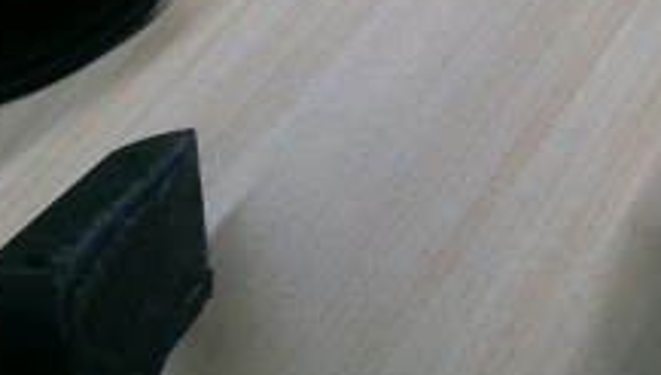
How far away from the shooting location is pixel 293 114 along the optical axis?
11.8cm

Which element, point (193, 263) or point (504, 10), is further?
point (504, 10)

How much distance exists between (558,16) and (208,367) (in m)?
0.087

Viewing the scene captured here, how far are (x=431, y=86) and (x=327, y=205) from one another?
1.13 inches

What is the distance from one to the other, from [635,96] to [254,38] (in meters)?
0.071

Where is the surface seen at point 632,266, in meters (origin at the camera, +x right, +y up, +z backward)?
(0.048, -0.013, -0.102)

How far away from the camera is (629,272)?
10.2cm

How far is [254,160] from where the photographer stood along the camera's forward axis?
115mm

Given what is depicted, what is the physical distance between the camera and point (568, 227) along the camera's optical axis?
105 millimetres

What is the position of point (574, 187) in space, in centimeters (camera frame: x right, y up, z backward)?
(4.1, 0.0, -10.8)

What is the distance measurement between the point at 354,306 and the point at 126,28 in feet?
0.217

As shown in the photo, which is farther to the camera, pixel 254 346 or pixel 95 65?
pixel 95 65

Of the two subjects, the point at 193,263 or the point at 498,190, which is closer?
the point at 193,263

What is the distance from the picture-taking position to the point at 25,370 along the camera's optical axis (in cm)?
6.5

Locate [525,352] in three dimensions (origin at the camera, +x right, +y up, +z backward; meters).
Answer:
(0.029, -0.025, -0.099)

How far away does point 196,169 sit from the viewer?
3.47 inches

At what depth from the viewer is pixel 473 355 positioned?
100mm

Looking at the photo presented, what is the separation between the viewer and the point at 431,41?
12.1 cm

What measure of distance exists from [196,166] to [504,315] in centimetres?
5.1

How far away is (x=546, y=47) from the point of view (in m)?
0.119

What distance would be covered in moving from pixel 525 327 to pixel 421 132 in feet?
0.120
